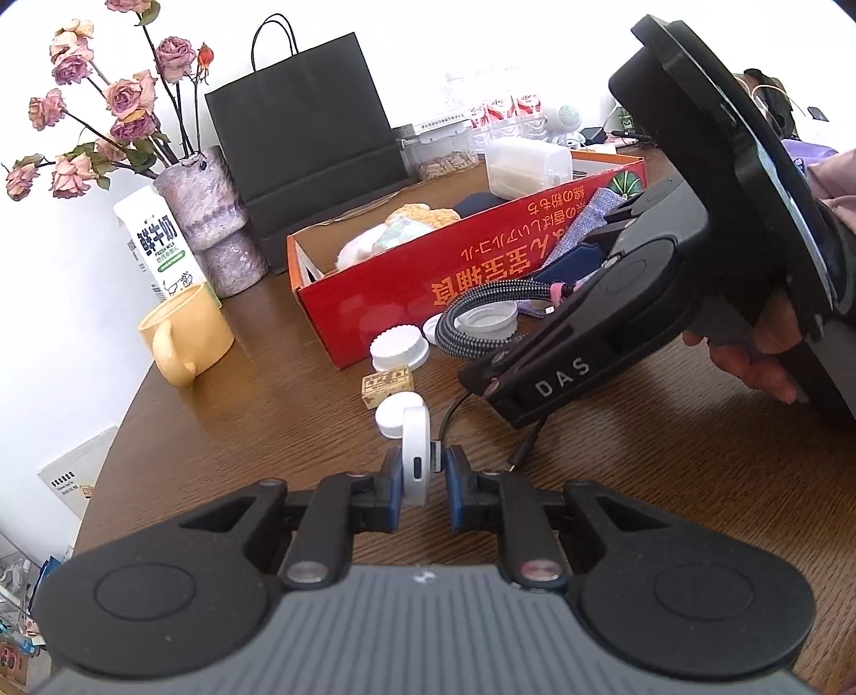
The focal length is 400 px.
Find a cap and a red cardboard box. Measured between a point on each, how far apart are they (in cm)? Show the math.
Cap: pixel (402, 346), depth ~ 26.4 cm
Red cardboard box: pixel (408, 283), depth ~ 27.9 cm
Offset in the image plane ~ 4.5 cm
Depth offset = 27.9 - 26.4 = 1.5 cm
Total distance = sqrt(offset in the image plane**2 + depth offset**2) = sqrt(4.5**2 + 1.5**2) = 4.7 cm
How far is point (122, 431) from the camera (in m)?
0.346
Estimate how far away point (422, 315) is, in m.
0.296
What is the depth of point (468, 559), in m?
0.147
